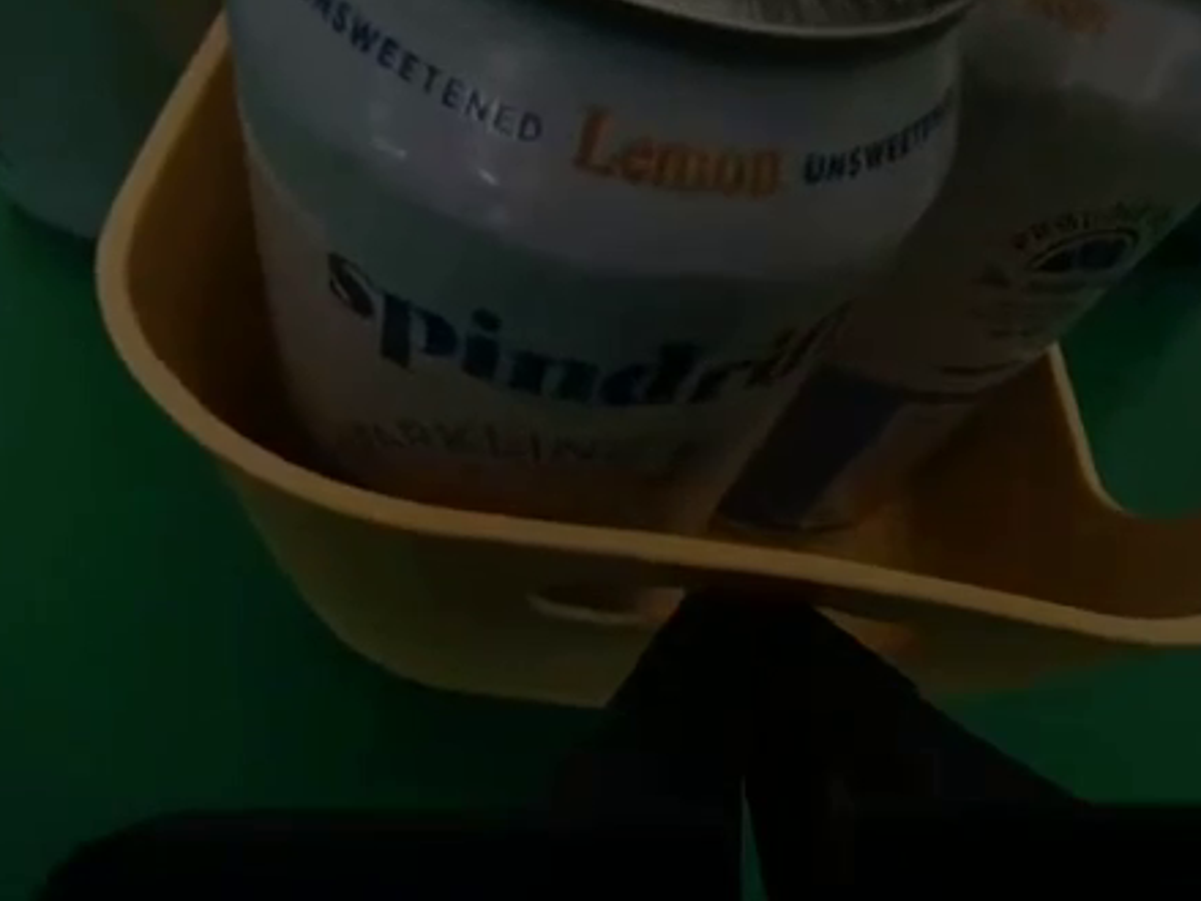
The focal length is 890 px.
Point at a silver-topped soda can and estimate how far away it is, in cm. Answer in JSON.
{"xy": [590, 189], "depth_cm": 7.1}
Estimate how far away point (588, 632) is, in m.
0.110
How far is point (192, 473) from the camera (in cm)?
16.9
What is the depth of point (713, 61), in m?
0.068
